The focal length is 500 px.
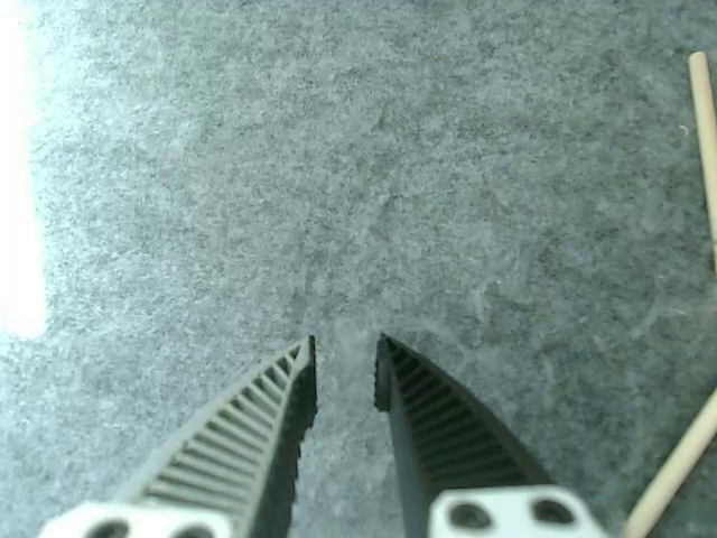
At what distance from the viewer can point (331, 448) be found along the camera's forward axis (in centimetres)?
16.5

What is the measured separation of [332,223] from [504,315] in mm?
68

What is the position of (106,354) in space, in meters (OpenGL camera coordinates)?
(-0.088, -0.030, -0.180)

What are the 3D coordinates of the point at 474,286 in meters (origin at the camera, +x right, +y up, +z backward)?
(0.041, -0.006, -0.174)

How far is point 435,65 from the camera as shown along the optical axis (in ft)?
0.646

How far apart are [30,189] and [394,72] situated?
0.150m

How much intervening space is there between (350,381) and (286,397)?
0.210ft

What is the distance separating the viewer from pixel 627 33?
19.4 centimetres

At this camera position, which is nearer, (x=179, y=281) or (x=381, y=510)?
(x=381, y=510)

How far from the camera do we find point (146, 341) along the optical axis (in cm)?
18.0

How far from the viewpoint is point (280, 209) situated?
0.616 ft

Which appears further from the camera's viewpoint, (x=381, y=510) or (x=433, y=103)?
(x=433, y=103)

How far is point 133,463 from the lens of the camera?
0.170m

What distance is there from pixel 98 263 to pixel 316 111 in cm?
10.0

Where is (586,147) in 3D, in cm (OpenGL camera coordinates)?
(8.3, 4.4, -18.3)

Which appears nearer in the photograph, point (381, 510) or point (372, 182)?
point (381, 510)

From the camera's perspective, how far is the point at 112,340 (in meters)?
0.182

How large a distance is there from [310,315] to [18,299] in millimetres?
110

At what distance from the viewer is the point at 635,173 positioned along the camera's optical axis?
0.589 feet

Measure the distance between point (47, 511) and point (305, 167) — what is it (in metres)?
0.147

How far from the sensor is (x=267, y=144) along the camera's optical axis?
0.195 metres
